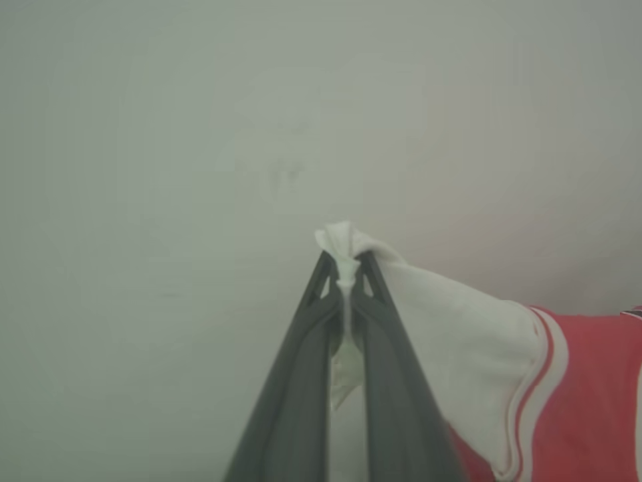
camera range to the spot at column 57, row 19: 210 millimeters.
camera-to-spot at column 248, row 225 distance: 269 millimeters.
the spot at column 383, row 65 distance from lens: 218 millimeters.
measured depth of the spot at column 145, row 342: 320 millimeters.
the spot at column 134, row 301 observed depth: 300 millimeters.
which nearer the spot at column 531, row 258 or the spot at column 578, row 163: The spot at column 578, row 163.
